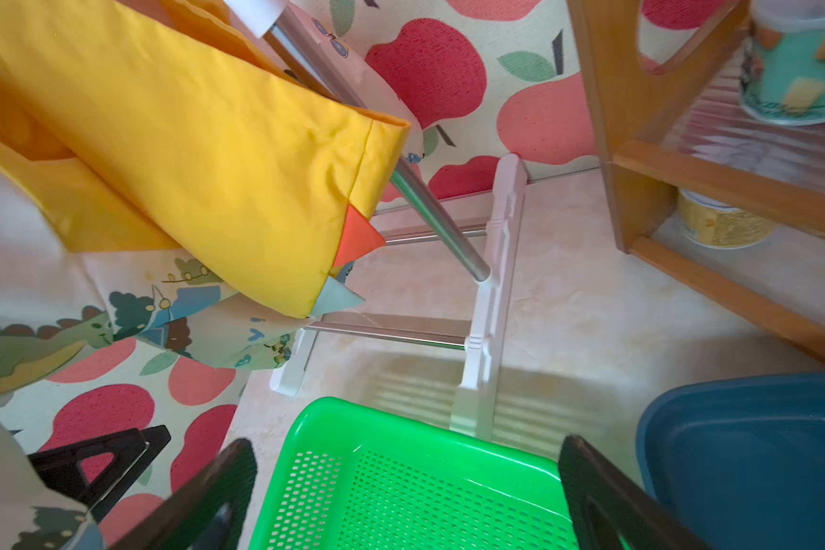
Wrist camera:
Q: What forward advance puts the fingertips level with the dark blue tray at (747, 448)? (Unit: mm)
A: 110 mm
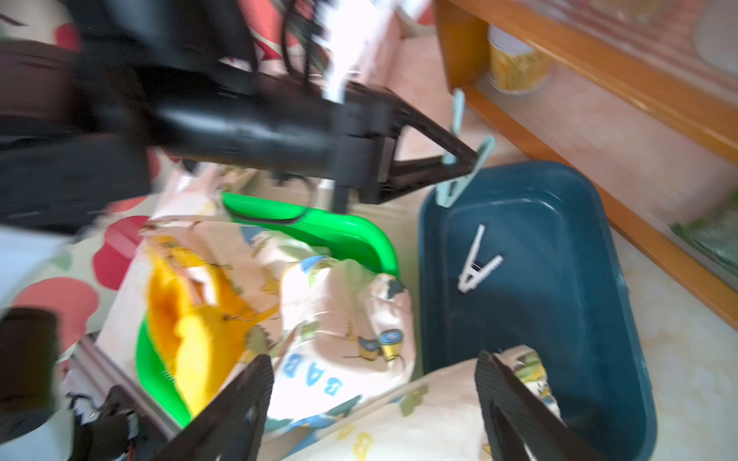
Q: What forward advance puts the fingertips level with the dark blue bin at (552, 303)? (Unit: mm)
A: 147 mm
